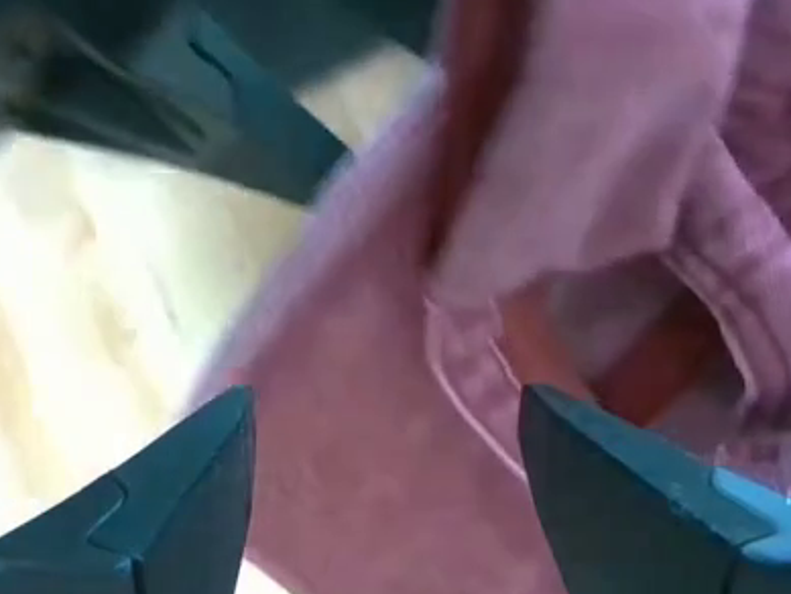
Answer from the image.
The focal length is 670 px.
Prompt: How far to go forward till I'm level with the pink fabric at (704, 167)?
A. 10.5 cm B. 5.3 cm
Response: B

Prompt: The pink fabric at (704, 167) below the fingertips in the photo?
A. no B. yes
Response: A

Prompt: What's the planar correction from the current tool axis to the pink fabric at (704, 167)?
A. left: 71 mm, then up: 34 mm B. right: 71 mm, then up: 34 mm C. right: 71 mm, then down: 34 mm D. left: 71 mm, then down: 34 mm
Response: B

